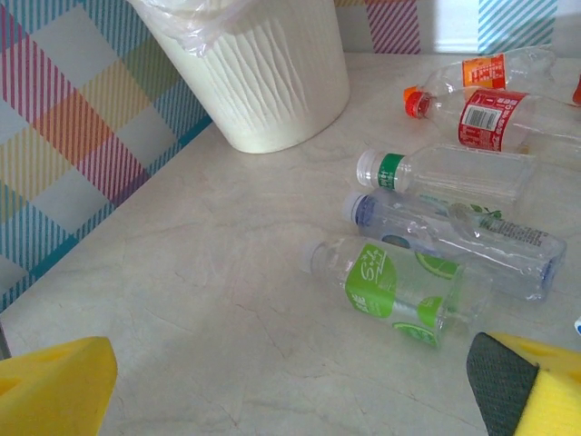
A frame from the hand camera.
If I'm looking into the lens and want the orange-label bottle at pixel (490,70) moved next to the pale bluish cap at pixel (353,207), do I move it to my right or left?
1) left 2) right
2
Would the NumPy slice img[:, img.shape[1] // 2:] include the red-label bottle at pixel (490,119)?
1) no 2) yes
2
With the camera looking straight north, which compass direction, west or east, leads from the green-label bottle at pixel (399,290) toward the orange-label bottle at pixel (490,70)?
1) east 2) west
1
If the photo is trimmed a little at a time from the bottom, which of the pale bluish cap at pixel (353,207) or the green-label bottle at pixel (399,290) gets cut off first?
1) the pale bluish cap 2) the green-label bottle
2
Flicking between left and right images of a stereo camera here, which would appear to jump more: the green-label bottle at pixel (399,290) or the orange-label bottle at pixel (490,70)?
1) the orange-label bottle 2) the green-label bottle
2
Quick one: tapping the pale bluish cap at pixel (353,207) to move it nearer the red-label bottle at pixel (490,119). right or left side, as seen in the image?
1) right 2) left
2
